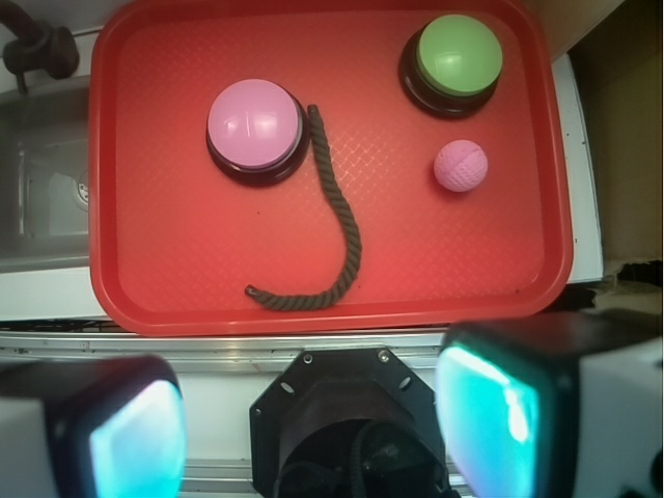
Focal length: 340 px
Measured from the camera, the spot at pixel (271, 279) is 29.5 cm away.
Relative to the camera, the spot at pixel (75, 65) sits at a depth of 30.1 cm.
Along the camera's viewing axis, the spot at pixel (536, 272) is 29.9 cm out.
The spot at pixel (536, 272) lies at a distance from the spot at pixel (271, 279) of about 23.7 cm.
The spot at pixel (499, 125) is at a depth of 30.5 cm.
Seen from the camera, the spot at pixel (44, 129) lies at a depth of 30.0 cm.
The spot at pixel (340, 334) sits 28.8 cm from the camera.
